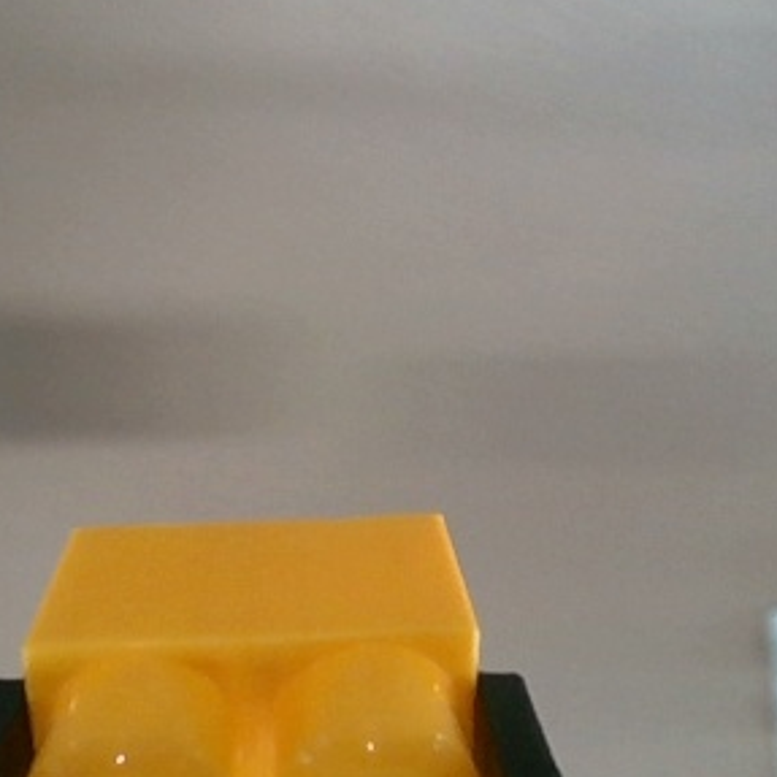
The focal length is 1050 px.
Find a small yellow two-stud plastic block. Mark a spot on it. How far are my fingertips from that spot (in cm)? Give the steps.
Where the fingertips would meet: pixel (259, 719), depth ≈ 16.4 cm
Small yellow two-stud plastic block: pixel (228, 675), depth ≈ 14.3 cm
Forward = object depth − fingertip depth = 14.3 − 16.4 = -2.1 cm
Right of the fingertips ≈ -0.3 cm
Down from the fingertips ≈ -1.4 cm
Total distance = √(forward² + right² + down²) = √((-2.1)² + (-0.3)² + (-1.4)²) = 2.5 cm
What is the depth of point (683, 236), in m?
0.309
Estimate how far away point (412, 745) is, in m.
0.130
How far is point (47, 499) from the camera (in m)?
0.310
